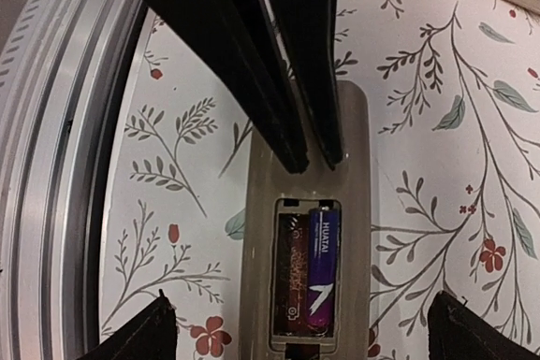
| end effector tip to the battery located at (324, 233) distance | 1.2 inches. |
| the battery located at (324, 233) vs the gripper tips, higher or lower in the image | Higher. |
